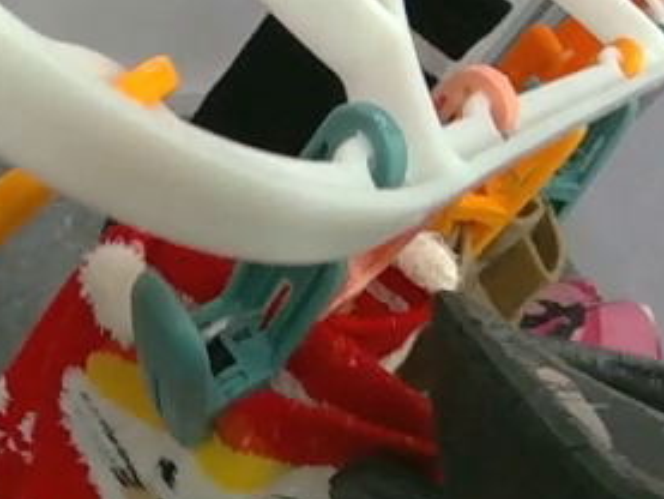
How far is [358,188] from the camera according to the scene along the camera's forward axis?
0.130m

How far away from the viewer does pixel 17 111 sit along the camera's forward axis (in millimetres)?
97

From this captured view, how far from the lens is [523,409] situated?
0.352 ft

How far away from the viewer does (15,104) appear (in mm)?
97

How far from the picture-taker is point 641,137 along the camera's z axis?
34.13 inches

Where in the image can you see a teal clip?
(231, 329)

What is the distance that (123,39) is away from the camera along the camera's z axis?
71.9 cm

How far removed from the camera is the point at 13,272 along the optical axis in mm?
634

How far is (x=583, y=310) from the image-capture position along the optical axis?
764mm
